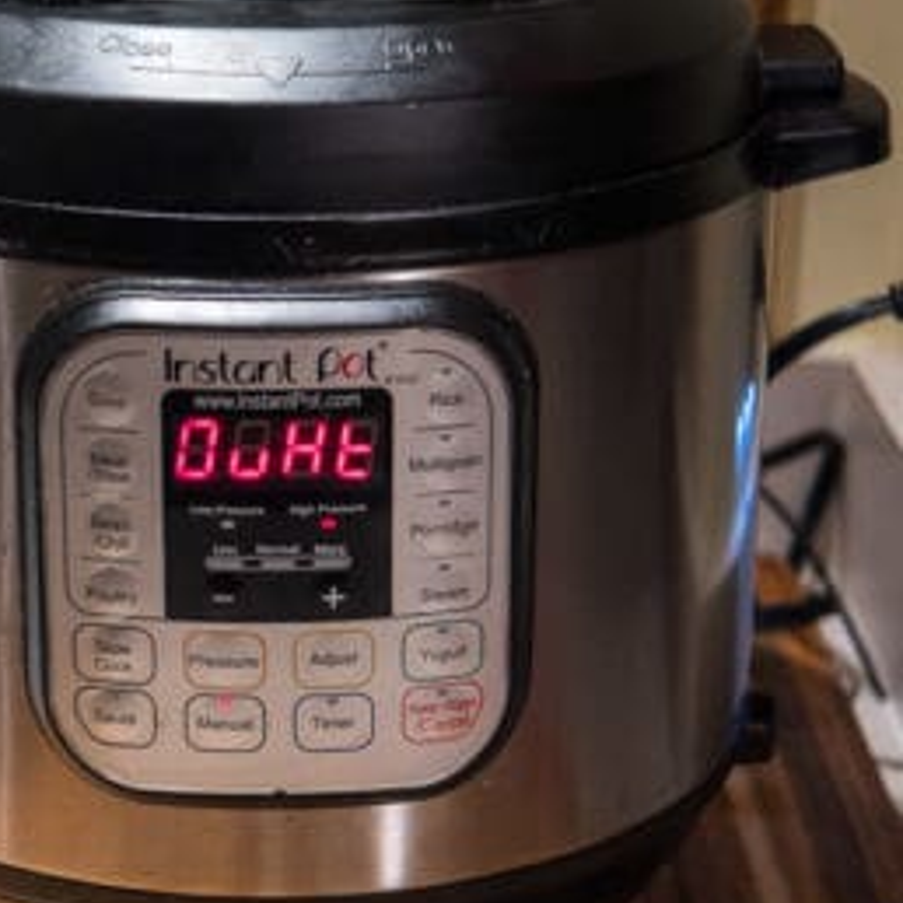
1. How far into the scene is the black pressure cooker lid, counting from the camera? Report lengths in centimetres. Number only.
98.1
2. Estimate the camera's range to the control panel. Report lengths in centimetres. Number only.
100.3
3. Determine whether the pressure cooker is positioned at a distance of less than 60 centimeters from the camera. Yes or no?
no
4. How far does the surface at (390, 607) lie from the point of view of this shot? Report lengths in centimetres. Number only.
100.8
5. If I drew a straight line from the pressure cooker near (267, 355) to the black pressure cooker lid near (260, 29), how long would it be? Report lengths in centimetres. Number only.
8.0
